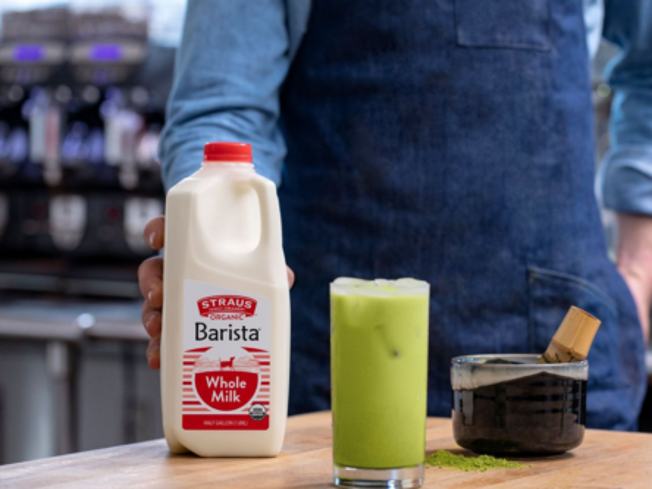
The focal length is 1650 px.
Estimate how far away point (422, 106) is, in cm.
160.9
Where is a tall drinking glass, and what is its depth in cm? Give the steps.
Position in the image: (379, 382)
Edge pixels: (378, 488), (379, 281)
Size in pixels = √((379 − 378)² + (488 − 281)²) = 207 px
Actual size ≈ 15.0 cm
Distance from the camera = focal length × actual size / size in pixels = 1650 × 15.0 / 207 = 119.6 cm
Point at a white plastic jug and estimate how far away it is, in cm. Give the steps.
Position in the image: (225, 310)
Edge pixels: (225, 143), (225, 454)
Size in pixels = 454 − 143 = 311 px
Actual size ≈ 24.6 cm
Distance from the camera = focal length × actual size / size in pixels = 1650 × 24.6 / 311 = 130.5 cm
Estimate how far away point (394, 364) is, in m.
1.194
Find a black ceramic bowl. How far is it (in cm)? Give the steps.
Position in the image: (517, 404)
Edge pixels: (454, 400), (585, 410)
Size in pixels = √((585 − 454)² + (410 − 400)²) = 131 px
Actual size ≈ 10.3 cm
Distance from the camera = focal length × actual size / size in pixels = 1650 × 10.3 / 131 = 129.7 cm
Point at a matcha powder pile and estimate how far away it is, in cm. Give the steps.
Position in the image: (469, 461)
Edge pixels: (426, 458), (526, 466)
Size in pixels = √((526 − 426)² + (466 − 458)²) = 100 px
Actual size ≈ 7.7 cm
Distance from the camera = focal length × actual size / size in pixels = 1650 × 7.7 / 100 = 127.0 cm
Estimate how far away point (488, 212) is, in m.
1.618
